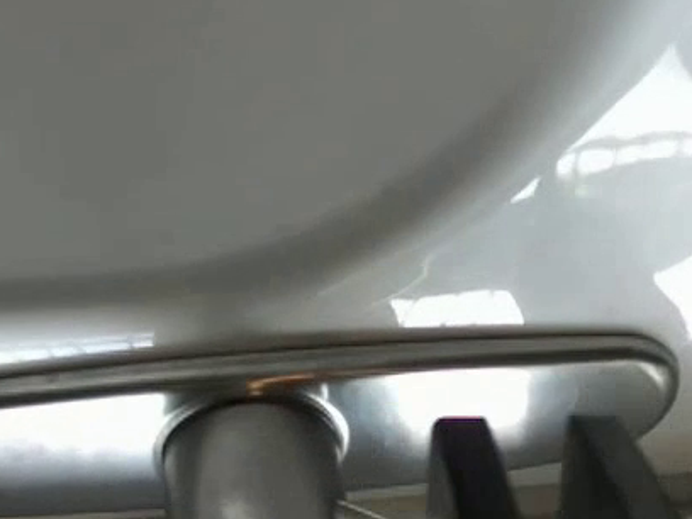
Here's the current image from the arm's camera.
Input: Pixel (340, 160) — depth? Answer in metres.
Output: ~0.292 meters
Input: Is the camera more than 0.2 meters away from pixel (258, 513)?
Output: Yes
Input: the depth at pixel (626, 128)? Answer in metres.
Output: ~0.295 meters
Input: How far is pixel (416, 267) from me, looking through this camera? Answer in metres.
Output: ~0.312 meters
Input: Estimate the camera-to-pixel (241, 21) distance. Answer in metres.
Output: ~0.264 meters
